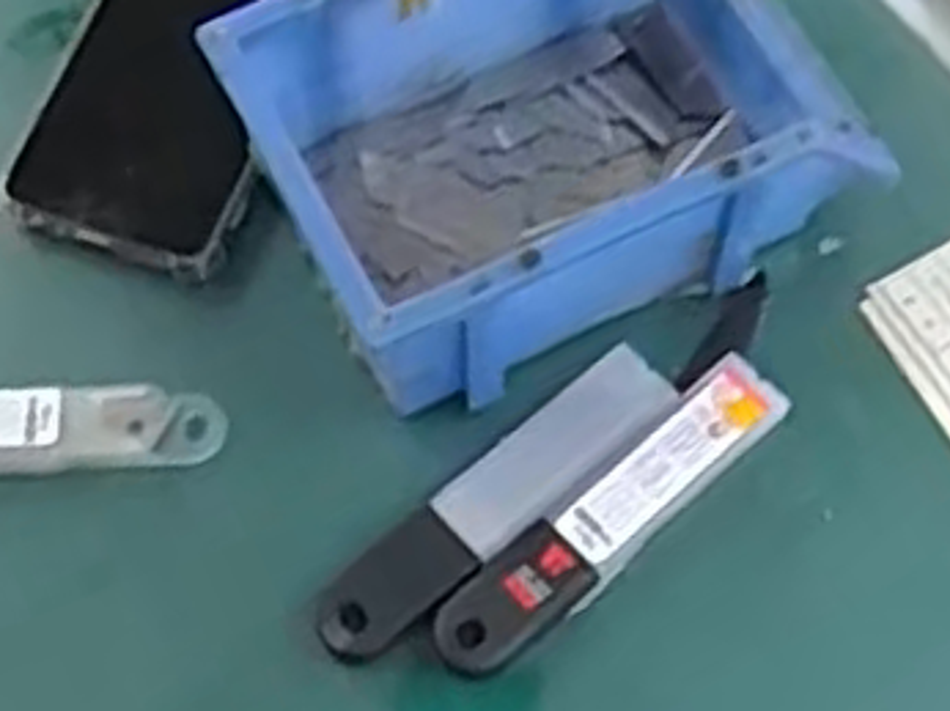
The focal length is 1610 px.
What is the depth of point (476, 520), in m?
0.474
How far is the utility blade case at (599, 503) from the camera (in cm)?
47.7
